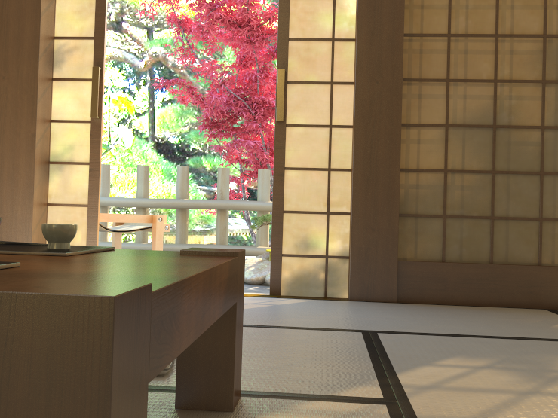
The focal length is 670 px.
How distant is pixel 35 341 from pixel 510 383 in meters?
1.53

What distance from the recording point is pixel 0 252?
128 centimetres

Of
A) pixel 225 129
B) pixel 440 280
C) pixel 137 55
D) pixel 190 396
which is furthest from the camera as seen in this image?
pixel 137 55

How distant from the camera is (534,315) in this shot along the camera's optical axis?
3245 millimetres

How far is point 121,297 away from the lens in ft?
2.02

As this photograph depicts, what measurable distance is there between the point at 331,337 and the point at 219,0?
16.1 feet

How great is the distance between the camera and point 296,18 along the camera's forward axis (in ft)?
12.7

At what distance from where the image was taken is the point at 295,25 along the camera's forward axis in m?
3.87

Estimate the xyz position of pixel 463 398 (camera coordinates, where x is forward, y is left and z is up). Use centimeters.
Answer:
(165, -45, -46)

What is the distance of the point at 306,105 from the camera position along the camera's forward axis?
3.86 metres

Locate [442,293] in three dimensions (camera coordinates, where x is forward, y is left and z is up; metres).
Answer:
(3.63, -0.88, -0.46)

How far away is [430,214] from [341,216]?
0.50m

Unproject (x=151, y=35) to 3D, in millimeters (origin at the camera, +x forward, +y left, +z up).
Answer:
(9905, 1895, 2597)

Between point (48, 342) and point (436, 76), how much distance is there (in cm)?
340

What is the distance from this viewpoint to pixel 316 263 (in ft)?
12.6

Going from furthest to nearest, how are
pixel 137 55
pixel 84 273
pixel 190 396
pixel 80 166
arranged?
pixel 137 55, pixel 80 166, pixel 190 396, pixel 84 273

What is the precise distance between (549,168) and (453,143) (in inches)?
20.7

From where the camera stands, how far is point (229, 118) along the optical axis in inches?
274

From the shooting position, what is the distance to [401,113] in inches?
143

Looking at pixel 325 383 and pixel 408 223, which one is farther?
pixel 408 223

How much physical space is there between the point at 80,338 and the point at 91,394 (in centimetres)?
5

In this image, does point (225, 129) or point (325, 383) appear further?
point (225, 129)

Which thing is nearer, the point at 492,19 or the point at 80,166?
the point at 492,19
